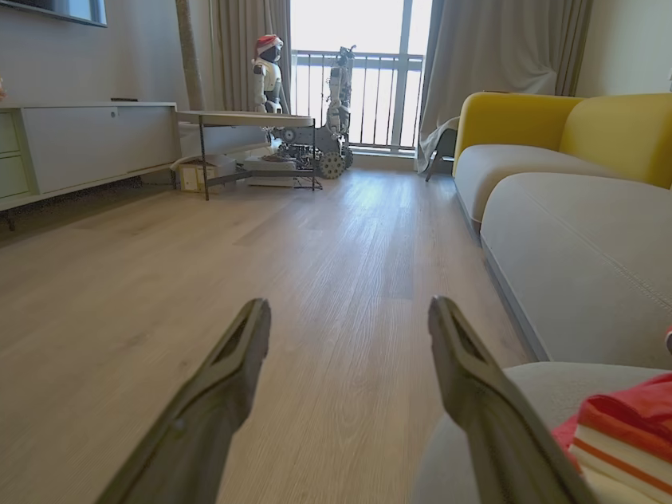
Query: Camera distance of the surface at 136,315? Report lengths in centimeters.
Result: Approx. 105.2cm
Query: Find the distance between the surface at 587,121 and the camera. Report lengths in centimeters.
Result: Approx. 203.2cm
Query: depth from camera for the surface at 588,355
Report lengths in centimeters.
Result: Approx. 57.6cm
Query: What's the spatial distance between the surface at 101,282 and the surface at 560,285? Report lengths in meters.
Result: Approx. 1.244m
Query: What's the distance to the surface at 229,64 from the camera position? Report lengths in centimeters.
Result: Approx. 334.6cm
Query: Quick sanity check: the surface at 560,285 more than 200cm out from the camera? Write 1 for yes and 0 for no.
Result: 0
